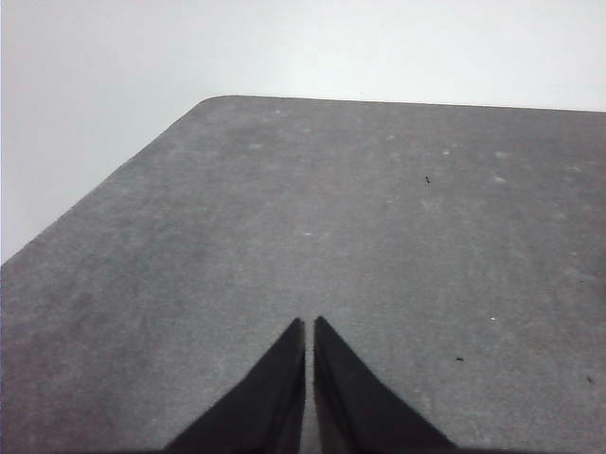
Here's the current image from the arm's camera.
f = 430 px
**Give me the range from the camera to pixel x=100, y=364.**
I'd estimate 25.7 centimetres.

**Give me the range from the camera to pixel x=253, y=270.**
I'd estimate 33.3 centimetres.

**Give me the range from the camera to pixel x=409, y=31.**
I'd estimate 63.6 centimetres.

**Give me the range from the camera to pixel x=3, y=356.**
I'd estimate 26.1 centimetres.

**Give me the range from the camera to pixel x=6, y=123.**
I'd estimate 75.6 centimetres.

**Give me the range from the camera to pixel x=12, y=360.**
I'd estimate 25.8 centimetres.

